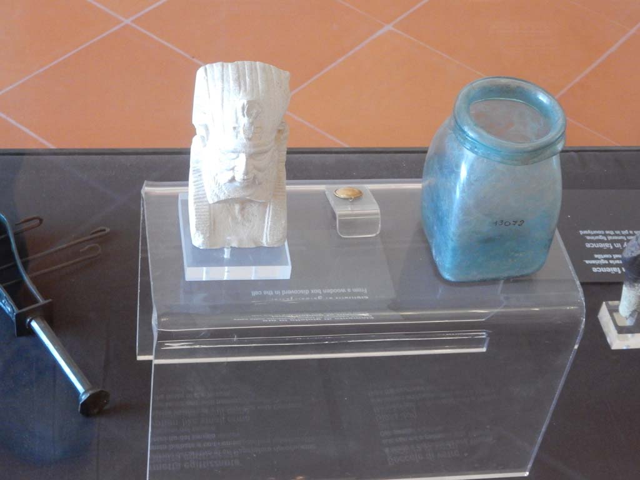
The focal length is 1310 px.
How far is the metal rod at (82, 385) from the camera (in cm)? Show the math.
Endpoints: (28, 322), (104, 409)
Physical size ≈ 7.7 cm
Apparent size = √((104 − 28)² + (409 − 322)²) = 116 px
Distance = focal length × physical size / apparent size = 1310 × 7.7 / 116 = 87.0 cm
